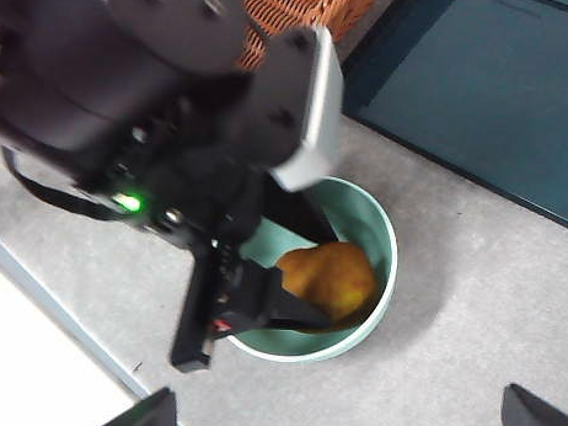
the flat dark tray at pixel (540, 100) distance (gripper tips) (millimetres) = 335
